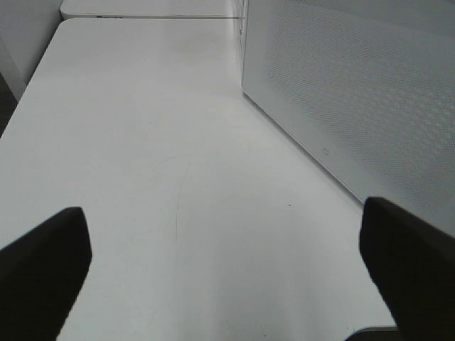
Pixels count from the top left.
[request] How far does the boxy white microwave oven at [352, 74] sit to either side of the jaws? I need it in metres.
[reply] 0.128 to the right
